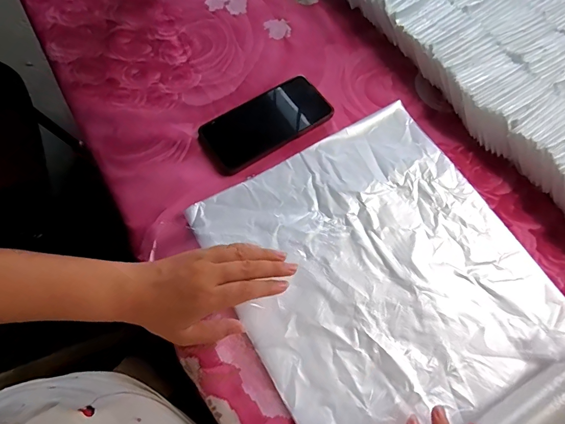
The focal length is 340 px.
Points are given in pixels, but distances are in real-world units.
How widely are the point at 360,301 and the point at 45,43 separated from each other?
544 millimetres

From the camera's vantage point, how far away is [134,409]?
0.320 meters

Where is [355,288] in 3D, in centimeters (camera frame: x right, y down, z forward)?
(7.7, 8.1, 36.3)

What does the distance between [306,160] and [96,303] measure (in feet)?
0.860

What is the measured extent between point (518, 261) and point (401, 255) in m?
0.126

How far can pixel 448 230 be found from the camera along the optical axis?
391mm

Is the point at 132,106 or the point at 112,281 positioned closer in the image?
the point at 112,281

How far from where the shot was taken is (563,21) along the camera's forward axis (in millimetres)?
459

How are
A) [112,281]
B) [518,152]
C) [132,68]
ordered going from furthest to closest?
[132,68] → [518,152] → [112,281]

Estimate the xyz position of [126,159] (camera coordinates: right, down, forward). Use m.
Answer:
(-0.189, -0.064, 0.419)

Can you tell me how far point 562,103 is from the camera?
0.408 m

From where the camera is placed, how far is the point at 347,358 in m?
0.340

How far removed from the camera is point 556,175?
38.9cm

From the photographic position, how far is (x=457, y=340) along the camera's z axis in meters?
0.347

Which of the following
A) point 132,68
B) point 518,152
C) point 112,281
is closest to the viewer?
point 112,281

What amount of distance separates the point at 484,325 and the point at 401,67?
347 millimetres

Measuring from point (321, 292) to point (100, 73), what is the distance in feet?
1.313

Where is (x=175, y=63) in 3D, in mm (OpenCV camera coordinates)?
(-145, -203, 471)

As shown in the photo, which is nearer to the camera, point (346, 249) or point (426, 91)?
point (346, 249)

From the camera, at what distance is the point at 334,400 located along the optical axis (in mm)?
327

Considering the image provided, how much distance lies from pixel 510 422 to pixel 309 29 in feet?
1.687

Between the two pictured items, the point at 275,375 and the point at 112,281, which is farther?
the point at 275,375

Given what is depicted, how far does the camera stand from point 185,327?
0.952ft
